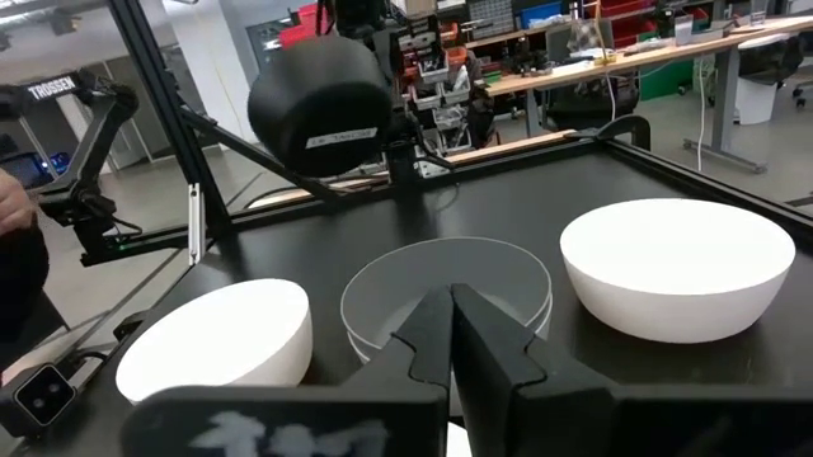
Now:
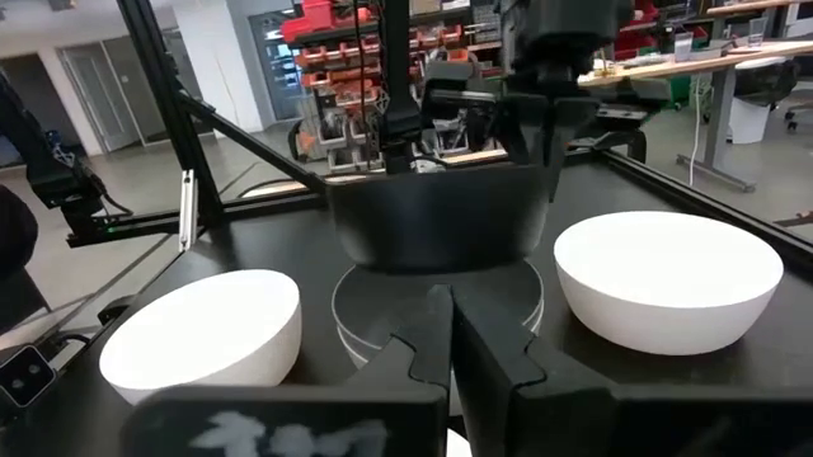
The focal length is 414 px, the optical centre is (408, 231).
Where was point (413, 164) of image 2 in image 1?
[416, 165]
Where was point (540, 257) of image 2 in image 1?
[546, 251]
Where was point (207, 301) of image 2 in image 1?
[218, 312]
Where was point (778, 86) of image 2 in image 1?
[783, 64]
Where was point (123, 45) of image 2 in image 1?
[126, 64]
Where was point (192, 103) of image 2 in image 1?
[194, 117]
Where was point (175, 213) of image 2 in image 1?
[184, 228]
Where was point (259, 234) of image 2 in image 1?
[267, 243]
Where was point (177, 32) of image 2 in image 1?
[177, 48]
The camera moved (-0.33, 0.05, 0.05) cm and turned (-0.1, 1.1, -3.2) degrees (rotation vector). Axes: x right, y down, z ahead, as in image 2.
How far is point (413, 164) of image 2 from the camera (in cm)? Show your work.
Match in image 1: (416, 165)
Lens distortion: small
With the camera's turn undone = (416, 165) rotated by (0.1, -1.1, 3.2) degrees = (412, 165)
Shift in x = 412 - 413 = -1 px, too small to triangulate
Depth by eye ≈ 75.8 cm
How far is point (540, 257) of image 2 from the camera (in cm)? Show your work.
Match in image 1: (546, 251)
Lens distortion: small
With the camera's turn undone = (546, 251) rotated by (0.1, -1.1, 3.2) degrees = (536, 258)
Shift in x = 536 - 540 = -4 px, too small to triangulate
Depth by eye ≈ 46.5 cm
